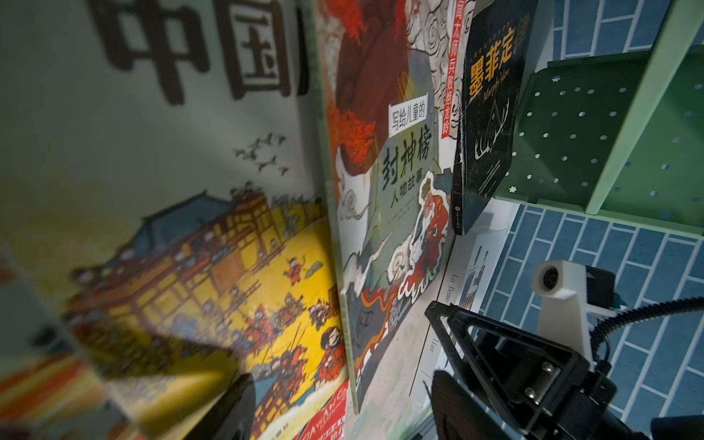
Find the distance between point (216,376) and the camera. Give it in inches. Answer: approximately 4 inches
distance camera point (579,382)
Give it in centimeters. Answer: approximately 16 centimeters
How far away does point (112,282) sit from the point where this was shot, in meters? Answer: approximately 0.06 meters
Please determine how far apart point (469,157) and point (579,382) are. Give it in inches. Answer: approximately 8 inches
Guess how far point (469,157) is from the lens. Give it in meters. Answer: approximately 0.26 meters
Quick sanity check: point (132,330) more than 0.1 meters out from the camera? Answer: no
